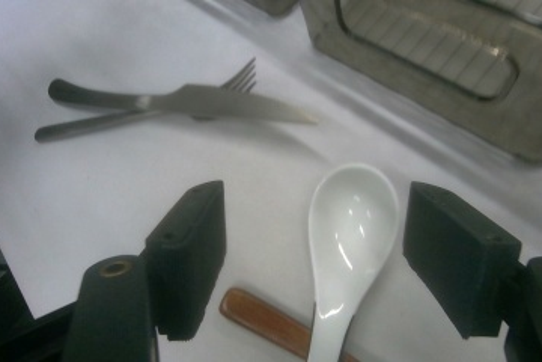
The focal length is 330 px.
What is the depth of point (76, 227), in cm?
21.6
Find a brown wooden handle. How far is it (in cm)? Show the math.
Location: (244, 308)
Endpoints: (260, 335), (275, 308)
Size in pixels = √((275 - 260)² + (335 - 308)²) = 31 px
Real size ≈ 1.5 cm
Depth = focal length × real size / size in pixels = 330 × 1.5 / 31 = 16.0 cm
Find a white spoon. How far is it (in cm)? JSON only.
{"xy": [353, 214], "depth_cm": 15.9}
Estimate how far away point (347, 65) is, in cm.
20.1
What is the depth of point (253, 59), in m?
0.223
